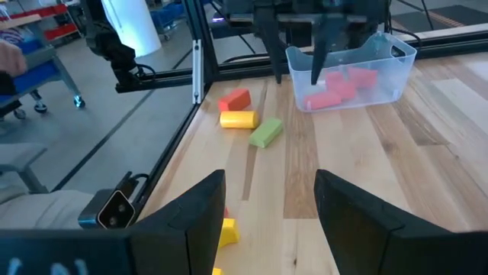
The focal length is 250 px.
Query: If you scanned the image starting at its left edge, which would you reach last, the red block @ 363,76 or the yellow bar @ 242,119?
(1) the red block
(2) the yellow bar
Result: (1)
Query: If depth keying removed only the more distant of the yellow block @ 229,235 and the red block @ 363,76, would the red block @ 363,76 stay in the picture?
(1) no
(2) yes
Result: (1)
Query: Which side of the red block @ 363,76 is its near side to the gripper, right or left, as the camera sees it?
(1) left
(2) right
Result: (1)
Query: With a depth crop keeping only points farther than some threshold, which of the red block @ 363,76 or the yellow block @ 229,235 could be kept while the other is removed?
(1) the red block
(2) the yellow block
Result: (1)
